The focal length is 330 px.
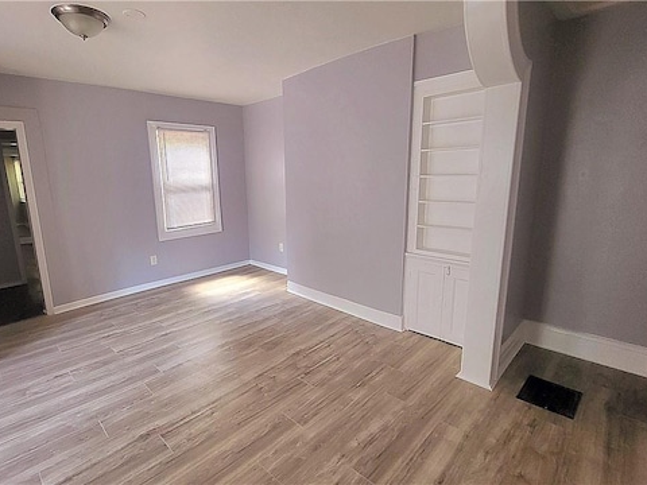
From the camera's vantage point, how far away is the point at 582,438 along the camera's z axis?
1.96 m

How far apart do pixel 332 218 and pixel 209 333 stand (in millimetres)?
1695

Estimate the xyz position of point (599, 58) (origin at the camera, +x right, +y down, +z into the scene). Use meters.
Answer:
(1.87, -1.27, 2.47)

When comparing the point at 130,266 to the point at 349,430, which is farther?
the point at 130,266

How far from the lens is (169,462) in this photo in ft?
5.58

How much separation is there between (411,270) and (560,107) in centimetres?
164

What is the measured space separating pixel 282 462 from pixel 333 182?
2.50 meters

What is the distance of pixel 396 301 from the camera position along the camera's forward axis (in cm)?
321

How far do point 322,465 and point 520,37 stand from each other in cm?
249

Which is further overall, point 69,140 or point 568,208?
point 69,140

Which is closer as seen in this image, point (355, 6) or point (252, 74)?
point (355, 6)

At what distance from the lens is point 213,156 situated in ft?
15.6

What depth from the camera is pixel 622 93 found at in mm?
2433

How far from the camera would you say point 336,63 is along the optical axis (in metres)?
3.21

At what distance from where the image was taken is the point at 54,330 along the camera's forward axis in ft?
10.2

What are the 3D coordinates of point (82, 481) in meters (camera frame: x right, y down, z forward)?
(-1.21, 1.20, 1.57)

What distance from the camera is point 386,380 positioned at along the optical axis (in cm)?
246

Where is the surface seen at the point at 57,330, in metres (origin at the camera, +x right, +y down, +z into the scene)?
(-2.68, 0.89, 3.11)

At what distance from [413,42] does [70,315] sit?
4.31 m

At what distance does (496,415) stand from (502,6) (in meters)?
2.23

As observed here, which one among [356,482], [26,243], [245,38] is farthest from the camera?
[26,243]

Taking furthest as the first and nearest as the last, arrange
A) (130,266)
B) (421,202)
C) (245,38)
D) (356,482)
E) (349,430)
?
(130,266) > (421,202) > (245,38) > (349,430) > (356,482)

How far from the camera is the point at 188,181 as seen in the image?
15.0ft
